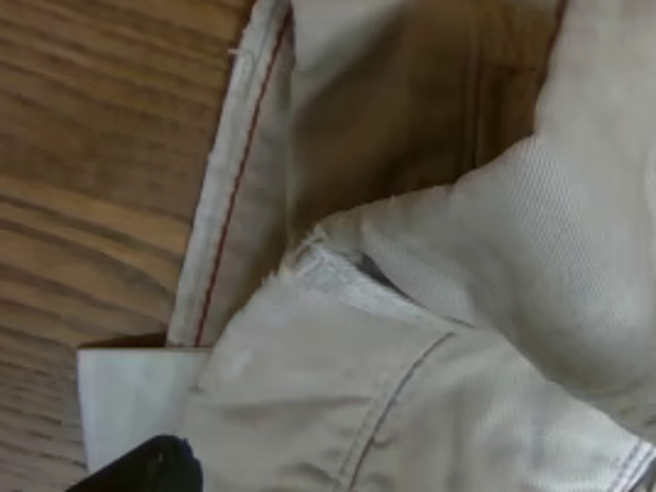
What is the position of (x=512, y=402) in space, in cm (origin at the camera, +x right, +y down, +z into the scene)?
(3.9, 3.3, 16.6)

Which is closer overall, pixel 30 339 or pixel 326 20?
pixel 326 20

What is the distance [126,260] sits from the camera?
7.27 inches

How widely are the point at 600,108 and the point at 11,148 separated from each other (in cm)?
12.1

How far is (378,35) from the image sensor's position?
6.57 inches

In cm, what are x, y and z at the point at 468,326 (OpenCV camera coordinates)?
(2.9, 1.7, 16.4)

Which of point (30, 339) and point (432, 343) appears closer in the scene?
point (432, 343)

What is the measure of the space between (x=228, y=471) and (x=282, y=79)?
3.26 inches

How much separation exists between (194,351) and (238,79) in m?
0.061

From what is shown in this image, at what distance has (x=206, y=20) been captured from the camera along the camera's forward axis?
172mm

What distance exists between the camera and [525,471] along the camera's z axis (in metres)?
0.166

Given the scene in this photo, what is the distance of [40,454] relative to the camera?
0.195m

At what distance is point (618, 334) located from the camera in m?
0.133

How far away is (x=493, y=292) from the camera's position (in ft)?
0.453

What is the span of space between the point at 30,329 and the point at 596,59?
132 mm

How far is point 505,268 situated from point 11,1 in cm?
11.4

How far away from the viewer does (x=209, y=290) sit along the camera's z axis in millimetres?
186

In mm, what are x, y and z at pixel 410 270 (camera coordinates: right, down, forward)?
(15, 4, 147)

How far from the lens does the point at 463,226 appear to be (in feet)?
0.436

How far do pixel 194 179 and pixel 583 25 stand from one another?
90mm
